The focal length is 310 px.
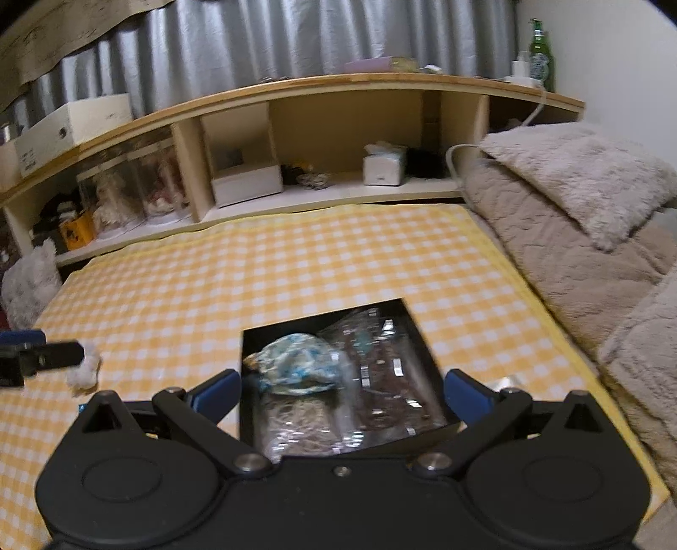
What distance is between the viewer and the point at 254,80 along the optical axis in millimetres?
755

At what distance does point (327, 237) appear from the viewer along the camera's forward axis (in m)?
0.609

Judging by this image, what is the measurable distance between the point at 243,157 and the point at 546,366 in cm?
92.1

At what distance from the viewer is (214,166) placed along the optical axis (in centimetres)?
73.1

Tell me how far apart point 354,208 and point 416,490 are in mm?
672

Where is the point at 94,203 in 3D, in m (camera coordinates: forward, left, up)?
(0.667, 0.725, 0.260)

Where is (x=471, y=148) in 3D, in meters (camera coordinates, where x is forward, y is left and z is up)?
(0.680, -0.314, 0.362)

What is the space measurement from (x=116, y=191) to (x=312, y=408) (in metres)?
0.800

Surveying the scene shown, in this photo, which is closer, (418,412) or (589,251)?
(418,412)

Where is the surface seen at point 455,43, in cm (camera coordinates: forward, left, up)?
(70.8, -34.7, 78.2)

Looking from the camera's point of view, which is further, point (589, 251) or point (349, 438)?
point (589, 251)

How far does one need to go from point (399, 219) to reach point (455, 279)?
21.4 cm

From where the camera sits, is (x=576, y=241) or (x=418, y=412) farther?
(x=576, y=241)

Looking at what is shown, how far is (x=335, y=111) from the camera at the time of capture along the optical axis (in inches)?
30.55

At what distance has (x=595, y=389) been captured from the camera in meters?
0.297

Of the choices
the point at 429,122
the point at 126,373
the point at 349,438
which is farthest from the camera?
the point at 429,122

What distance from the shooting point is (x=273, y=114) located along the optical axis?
750 mm

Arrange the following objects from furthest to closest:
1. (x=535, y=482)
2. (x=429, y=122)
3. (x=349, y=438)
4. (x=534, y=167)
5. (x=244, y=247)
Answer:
(x=429, y=122) > (x=244, y=247) > (x=534, y=167) > (x=349, y=438) > (x=535, y=482)

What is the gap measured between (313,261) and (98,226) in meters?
0.680

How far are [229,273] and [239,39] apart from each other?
0.736 m

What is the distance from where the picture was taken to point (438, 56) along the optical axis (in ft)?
2.435

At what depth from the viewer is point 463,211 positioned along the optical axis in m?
0.658

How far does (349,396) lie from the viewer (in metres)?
0.301
